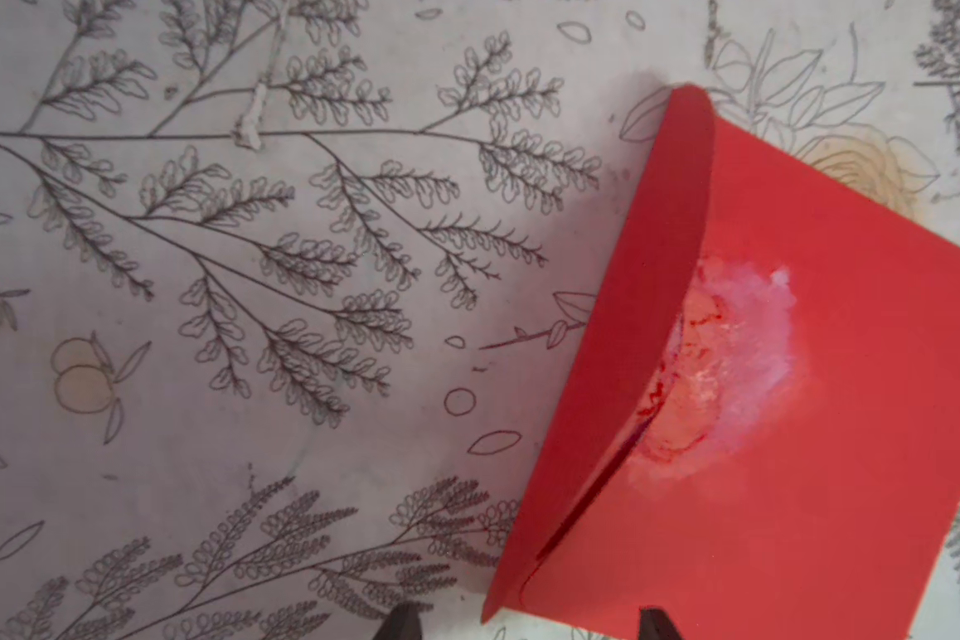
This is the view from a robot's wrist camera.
State the distance between the gripper fingertips and the red envelope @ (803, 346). No need to be exact. around 79 mm
